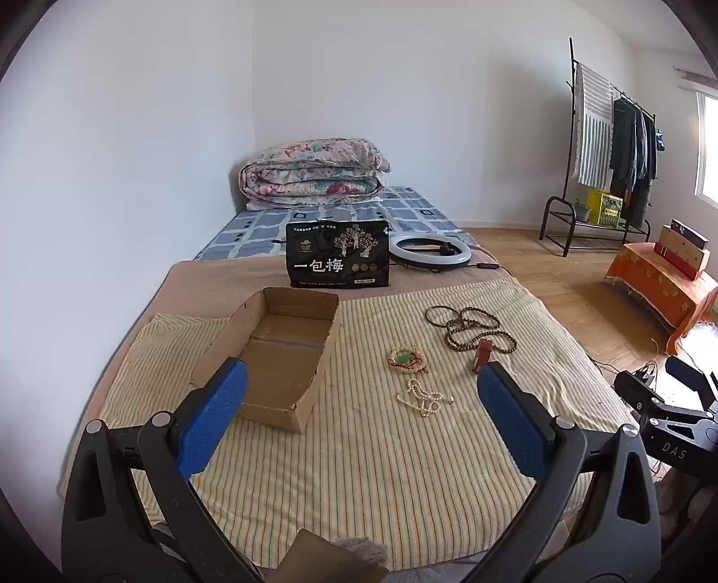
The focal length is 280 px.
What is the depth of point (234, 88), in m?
1.066
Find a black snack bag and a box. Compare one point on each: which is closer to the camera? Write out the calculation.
Black snack bag: pixel (327, 254), depth ≈ 62.4 cm
Box: pixel (282, 332), depth ≈ 49.2 cm
Comparison: 49.2 < 62.4
Closer: box
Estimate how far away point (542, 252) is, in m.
1.639
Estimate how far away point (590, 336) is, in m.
0.891
